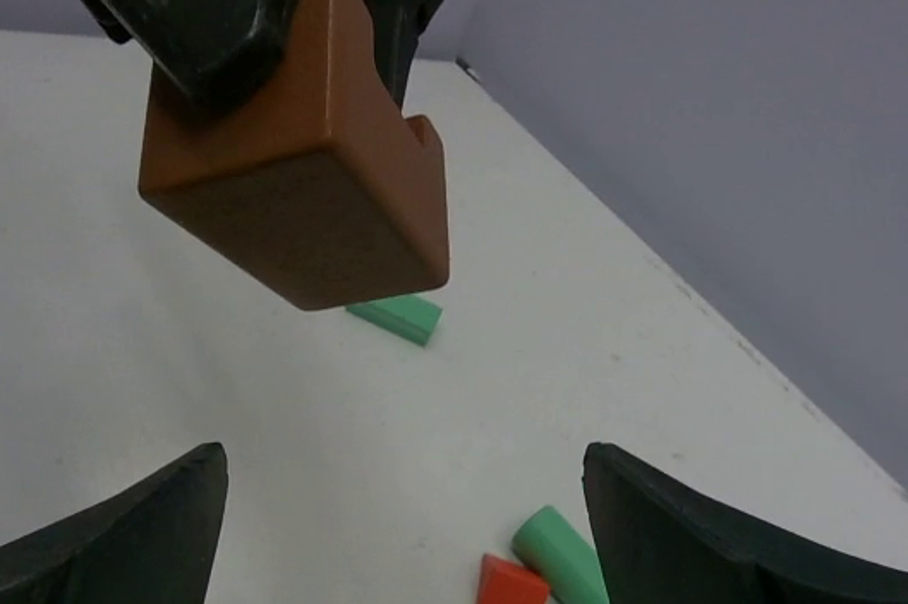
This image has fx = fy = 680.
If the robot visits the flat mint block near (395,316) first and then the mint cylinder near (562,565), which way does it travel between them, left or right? right
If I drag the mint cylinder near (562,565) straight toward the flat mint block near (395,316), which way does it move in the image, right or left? left
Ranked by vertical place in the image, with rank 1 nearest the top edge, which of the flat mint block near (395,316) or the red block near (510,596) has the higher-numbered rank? the red block
